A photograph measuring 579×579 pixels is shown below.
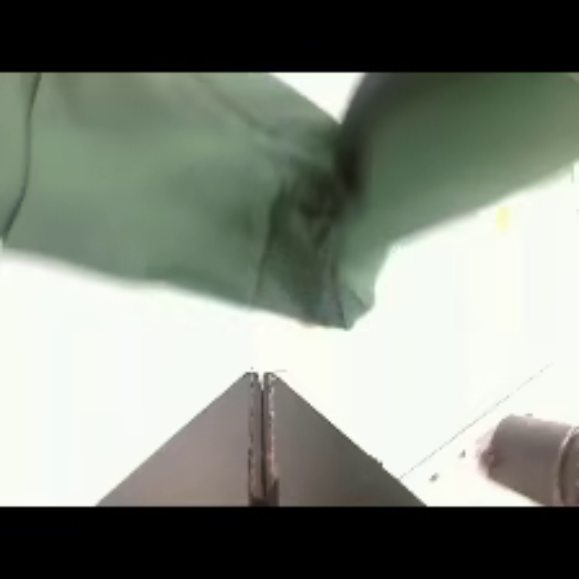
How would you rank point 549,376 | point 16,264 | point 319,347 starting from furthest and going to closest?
point 549,376
point 319,347
point 16,264

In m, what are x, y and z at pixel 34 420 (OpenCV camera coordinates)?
(-0.132, 0.068, 0.349)

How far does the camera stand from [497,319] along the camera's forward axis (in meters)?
0.666

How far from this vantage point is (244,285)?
16.97 inches

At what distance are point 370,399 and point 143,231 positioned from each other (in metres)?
0.263

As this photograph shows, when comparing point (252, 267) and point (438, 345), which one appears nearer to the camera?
point (252, 267)

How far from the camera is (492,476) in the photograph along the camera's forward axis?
2.119 feet

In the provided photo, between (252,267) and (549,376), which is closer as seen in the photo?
(252,267)

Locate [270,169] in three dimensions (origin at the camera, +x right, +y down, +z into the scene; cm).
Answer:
(0.0, -8.8, 42.2)

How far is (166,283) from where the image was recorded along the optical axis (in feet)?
1.295

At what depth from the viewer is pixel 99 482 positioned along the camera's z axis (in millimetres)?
373

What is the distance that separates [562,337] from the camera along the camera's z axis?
76.0cm

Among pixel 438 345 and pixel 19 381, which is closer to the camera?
pixel 19 381

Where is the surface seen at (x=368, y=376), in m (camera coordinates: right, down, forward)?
(0.084, 0.066, 0.532)

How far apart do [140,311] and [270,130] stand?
148 millimetres

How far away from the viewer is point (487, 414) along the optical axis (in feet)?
2.096

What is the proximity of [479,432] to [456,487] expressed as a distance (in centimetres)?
6.0

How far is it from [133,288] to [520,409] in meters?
0.492

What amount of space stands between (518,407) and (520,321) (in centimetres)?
9.5

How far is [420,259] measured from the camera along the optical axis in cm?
58.0

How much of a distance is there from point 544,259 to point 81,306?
1.870 ft

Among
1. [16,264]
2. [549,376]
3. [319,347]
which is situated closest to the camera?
[16,264]

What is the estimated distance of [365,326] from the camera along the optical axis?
531 mm
